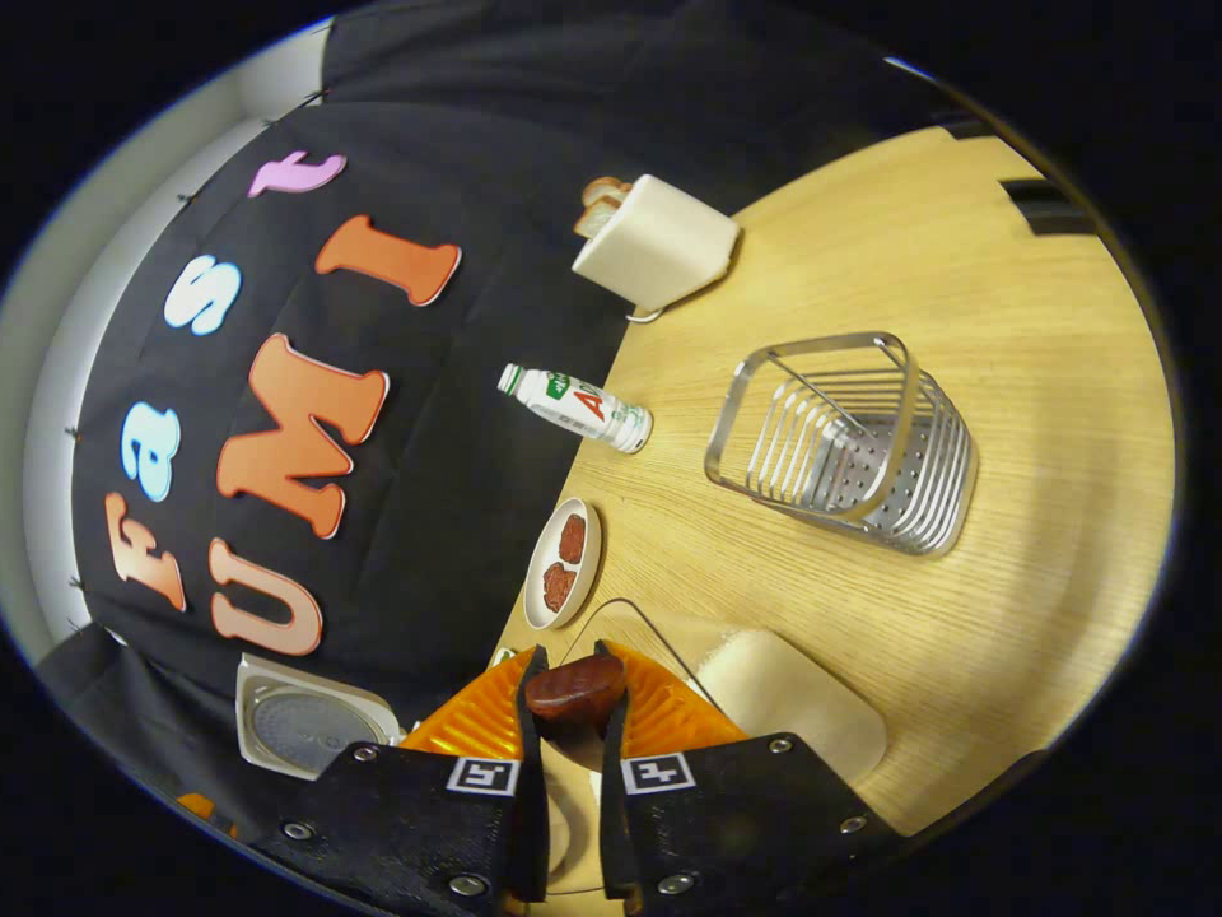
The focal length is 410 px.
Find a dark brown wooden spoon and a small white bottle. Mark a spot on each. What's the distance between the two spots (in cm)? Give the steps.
Dark brown wooden spoon: pixel (575, 690), depth ≈ 9.4 cm
Small white bottle: pixel (575, 405), depth ≈ 43.0 cm
Offset in the image plane ≈ 14.2 cm
Depth offset = 43.0 - 9.4 = 33.6 cm
Total distance = sqrt(offset in the image plane^2 + depth offset^2) = sqrt(14.2^2 + 33.6^2) = 36.5 cm
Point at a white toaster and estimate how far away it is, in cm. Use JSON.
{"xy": [654, 242], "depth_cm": 37.0}
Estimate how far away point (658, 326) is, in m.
0.560
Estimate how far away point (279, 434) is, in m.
0.650
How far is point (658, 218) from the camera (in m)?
0.355
